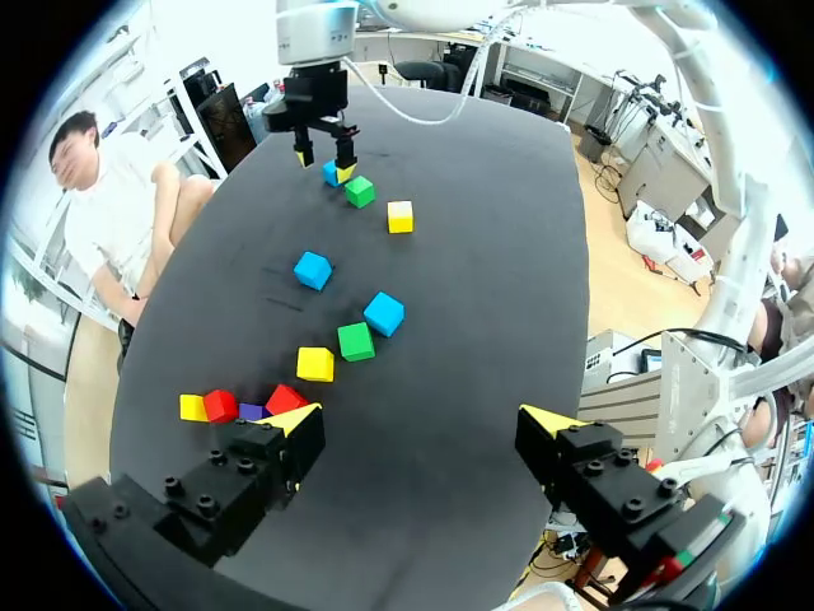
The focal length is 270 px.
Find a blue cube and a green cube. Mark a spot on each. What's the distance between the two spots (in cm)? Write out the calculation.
Blue cube: at (386, 312), depth ≈ 26.7 cm
Green cube: at (354, 336), depth ≈ 25.7 cm
Difference in the image plane ≈ 3.9 cm
Depth difference = 26.7 - 25.7 = 1.0 cm
Distance = √(difference in the image plane² + depth difference²) = √(3.9² + 1.0²) = 4.0 cm
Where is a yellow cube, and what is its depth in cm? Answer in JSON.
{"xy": [314, 362], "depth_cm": 24.5}
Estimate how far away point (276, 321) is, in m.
0.290
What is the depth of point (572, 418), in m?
0.256
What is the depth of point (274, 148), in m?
0.430
